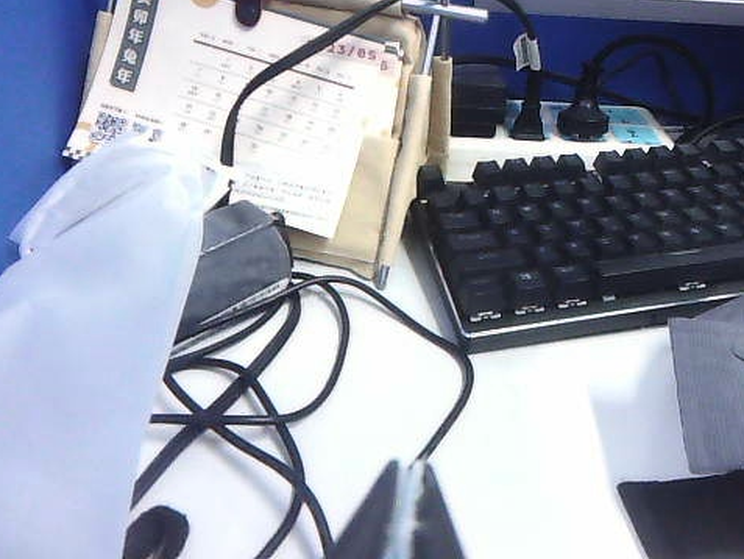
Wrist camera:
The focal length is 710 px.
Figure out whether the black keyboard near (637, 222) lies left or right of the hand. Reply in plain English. Relative to my fingers, the black keyboard near (637, 222) is on my right.
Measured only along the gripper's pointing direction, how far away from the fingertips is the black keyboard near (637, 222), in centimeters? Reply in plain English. The gripper's remaining advance to be level with the black keyboard near (637, 222) is 28.6 centimeters.
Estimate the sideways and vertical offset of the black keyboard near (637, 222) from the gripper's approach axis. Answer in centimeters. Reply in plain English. To line the gripper up with the black keyboard near (637, 222) in its own frame, it should move 9.9 centimeters right and 13.9 centimeters down.
